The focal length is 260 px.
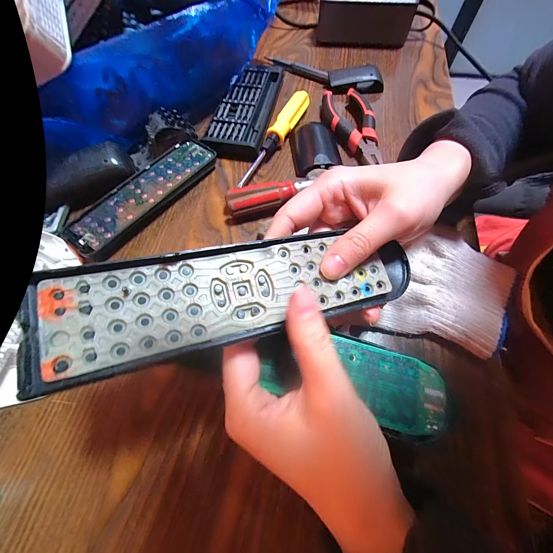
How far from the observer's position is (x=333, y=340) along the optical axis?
155 mm

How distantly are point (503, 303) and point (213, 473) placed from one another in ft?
0.755

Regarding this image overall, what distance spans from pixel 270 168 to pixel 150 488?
0.279 metres

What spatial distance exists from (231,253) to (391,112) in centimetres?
30.2

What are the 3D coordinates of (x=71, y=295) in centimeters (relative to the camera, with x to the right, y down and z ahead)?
(-8.6, 0.8, 10.9)

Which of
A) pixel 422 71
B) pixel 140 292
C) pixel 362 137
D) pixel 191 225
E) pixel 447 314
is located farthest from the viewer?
pixel 422 71

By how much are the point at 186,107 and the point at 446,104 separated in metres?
0.311

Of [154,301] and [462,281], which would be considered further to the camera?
[462,281]

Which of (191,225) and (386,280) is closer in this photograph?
(386,280)

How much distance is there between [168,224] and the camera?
245 millimetres

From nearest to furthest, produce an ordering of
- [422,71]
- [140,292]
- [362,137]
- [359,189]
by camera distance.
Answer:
[140,292] → [359,189] → [362,137] → [422,71]

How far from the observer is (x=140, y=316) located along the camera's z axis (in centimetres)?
11.5

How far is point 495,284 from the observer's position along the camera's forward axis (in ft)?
0.646

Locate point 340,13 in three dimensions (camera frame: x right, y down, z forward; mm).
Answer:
(86, -352, 348)

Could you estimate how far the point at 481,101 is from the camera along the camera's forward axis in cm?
22.6

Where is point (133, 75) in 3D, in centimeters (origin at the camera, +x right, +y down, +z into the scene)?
(-13.9, -19.6, 25.3)

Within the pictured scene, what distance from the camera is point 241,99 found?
30.8cm

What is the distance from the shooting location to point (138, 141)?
283mm

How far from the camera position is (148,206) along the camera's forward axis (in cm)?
23.8

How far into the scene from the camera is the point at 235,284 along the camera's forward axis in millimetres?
133

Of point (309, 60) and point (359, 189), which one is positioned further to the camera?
point (309, 60)

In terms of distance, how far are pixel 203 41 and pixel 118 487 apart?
37.6 cm

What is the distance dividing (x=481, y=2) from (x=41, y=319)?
6.331 feet
